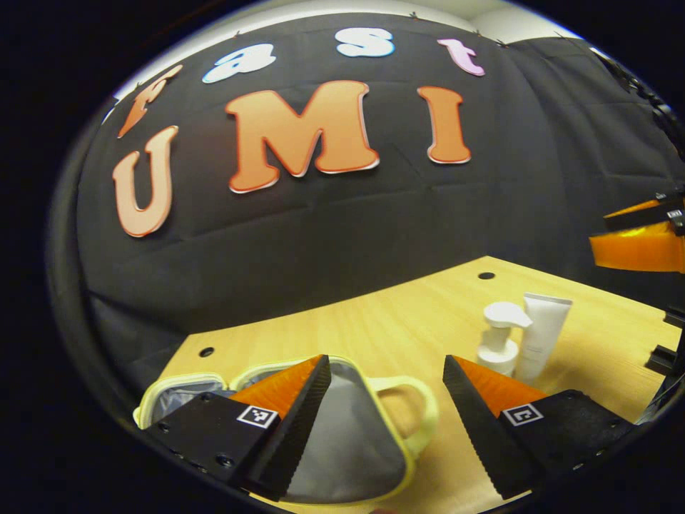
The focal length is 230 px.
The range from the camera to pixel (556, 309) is 16.9 centimetres.
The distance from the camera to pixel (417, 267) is 71.6 centimetres.
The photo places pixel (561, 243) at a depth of 69.0 centimetres.
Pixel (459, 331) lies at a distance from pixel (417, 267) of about 31.9 centimetres.
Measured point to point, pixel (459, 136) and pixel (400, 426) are 83.5 centimetres apart.
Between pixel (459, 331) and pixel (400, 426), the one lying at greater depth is pixel (459, 331).
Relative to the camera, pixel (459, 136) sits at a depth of 55.7 centimetres.
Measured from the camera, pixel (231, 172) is 51.9 centimetres away.
